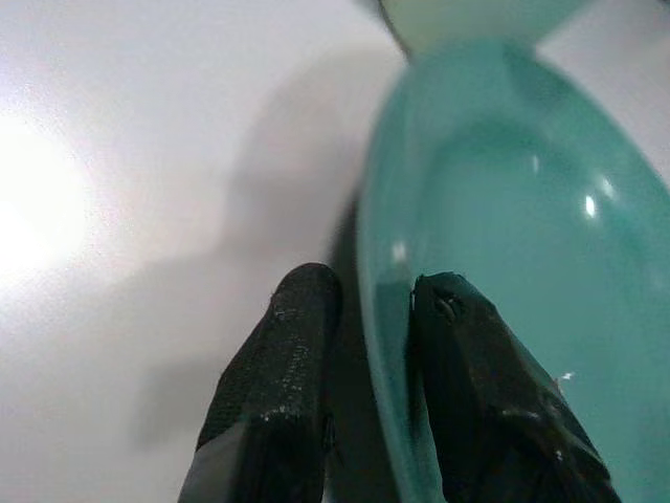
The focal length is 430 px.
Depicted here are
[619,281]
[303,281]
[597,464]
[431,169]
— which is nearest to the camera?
[597,464]

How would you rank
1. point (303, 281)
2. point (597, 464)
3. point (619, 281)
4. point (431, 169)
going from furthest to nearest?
point (619, 281), point (431, 169), point (303, 281), point (597, 464)

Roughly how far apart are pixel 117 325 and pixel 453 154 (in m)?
0.108

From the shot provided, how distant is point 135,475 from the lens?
8.3cm

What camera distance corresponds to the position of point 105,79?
108 millimetres

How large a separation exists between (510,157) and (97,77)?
14.0 cm

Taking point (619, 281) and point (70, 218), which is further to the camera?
point (619, 281)

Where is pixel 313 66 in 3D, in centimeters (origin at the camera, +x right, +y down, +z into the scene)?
(-0.9, -6.5, 15.0)

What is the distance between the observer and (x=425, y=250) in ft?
0.400

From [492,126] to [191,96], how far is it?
0.102m

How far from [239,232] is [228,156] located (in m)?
0.023

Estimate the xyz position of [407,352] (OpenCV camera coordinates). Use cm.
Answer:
(1.3, 2.0, 8.3)

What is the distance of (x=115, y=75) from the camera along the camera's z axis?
0.110 metres

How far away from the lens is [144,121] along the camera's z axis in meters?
0.111

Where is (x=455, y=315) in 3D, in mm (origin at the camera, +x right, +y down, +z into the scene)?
(21, 12, 77)

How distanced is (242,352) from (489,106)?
0.408ft

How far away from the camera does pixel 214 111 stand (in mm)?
123

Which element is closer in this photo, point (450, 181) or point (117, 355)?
point (117, 355)

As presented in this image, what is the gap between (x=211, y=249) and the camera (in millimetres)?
107

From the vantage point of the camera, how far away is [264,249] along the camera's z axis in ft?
0.373

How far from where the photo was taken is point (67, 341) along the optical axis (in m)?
0.085

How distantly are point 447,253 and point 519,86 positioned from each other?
2.90 inches
